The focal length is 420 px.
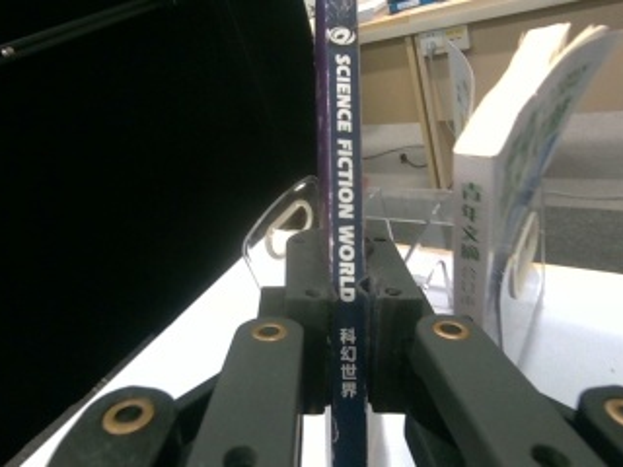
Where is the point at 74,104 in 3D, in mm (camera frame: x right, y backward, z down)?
(-641, -1119, -351)

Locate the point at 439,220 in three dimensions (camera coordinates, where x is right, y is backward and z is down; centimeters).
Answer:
(12.6, -42.4, -1.3)

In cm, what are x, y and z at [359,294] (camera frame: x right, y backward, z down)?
(0.9, -8.4, 1.2)

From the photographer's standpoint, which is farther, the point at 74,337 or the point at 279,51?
the point at 279,51

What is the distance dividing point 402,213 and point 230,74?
1.248m

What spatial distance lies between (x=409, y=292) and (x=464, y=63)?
243mm

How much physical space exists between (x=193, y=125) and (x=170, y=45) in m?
0.253

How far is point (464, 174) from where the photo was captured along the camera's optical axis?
0.598ft

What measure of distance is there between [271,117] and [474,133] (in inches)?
57.67

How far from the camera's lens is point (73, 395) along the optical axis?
1212mm

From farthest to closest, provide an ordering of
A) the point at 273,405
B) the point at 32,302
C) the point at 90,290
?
the point at 90,290 > the point at 32,302 > the point at 273,405

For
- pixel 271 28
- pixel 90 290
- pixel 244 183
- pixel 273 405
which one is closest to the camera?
pixel 273 405

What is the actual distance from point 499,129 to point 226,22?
1.450 m

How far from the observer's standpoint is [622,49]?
1.241 meters

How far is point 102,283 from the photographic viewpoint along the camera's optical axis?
1236 mm

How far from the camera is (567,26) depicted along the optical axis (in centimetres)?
27.4

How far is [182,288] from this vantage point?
1466 mm

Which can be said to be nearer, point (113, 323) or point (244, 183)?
point (113, 323)

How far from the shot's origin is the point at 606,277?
43.3cm

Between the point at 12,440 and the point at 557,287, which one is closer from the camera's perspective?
the point at 557,287

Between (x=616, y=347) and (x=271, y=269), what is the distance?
31.7 centimetres

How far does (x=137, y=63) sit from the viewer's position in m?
1.239

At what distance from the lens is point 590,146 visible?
184.1cm
